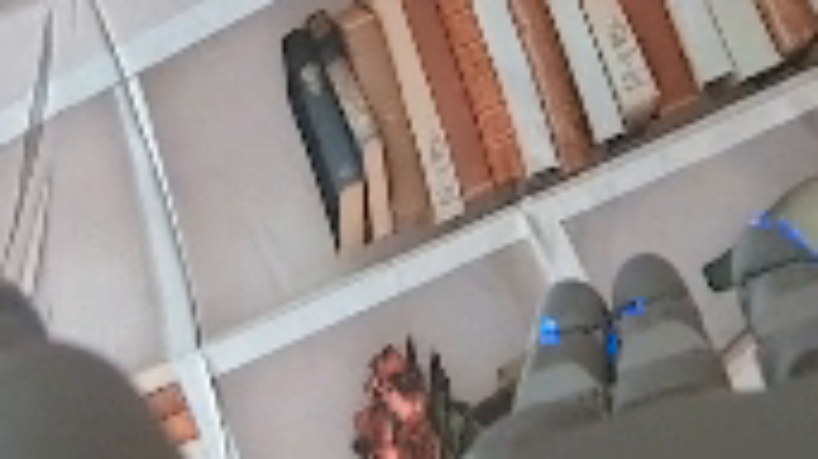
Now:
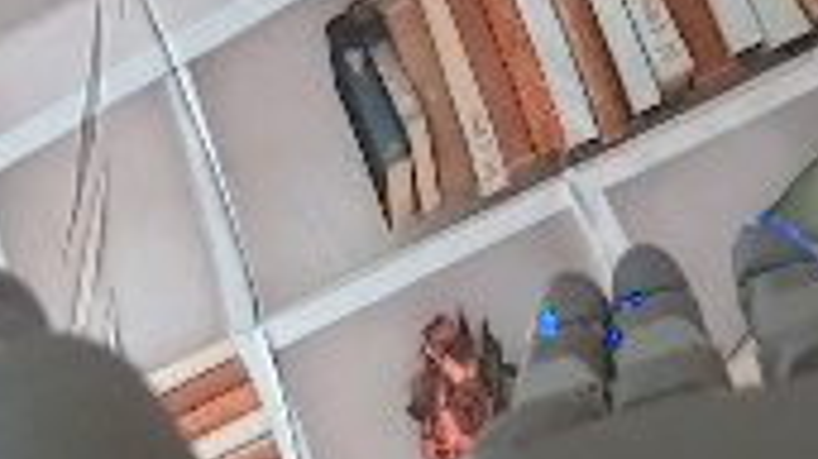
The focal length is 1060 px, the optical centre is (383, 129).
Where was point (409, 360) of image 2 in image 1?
[354, 393]
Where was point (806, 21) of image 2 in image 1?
[776, 53]
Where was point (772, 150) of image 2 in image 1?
[738, 186]
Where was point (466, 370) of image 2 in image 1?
[413, 405]
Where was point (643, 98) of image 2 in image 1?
[606, 126]
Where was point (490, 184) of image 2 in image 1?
[444, 211]
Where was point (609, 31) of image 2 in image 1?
[574, 55]
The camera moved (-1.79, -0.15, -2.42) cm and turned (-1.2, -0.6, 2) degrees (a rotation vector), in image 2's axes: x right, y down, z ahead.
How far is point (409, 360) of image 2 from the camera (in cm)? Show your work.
In image 1: (354, 393)
Lens distortion: small, but non-square pixels can throw off triangulation
Depth by eye ≈ 56.4 cm
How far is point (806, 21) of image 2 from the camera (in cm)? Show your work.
In image 1: (776, 53)
Lens distortion: small, but non-square pixels can throw off triangulation
Depth by eye ≈ 50.8 cm
